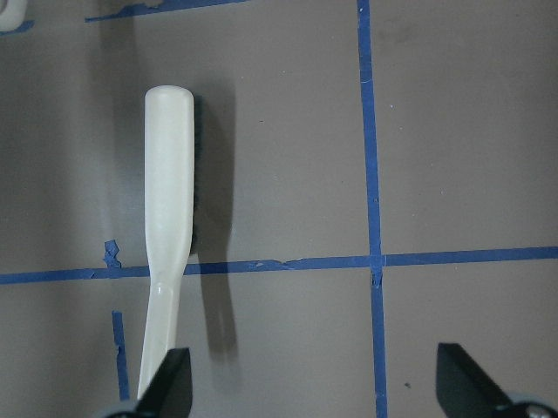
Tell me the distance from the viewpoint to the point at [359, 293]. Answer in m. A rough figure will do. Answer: I'd say 0.36 meters.
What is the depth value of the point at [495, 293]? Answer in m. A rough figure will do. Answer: 0.35 meters or so.
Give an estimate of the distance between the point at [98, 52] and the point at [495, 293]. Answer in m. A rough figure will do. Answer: About 0.41 meters apart.
